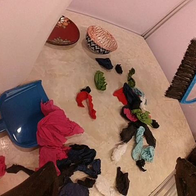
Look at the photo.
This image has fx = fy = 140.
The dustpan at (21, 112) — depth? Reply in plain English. The dustpan at (21, 112) has a depth from the camera of 23.7 cm.
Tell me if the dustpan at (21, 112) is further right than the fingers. no
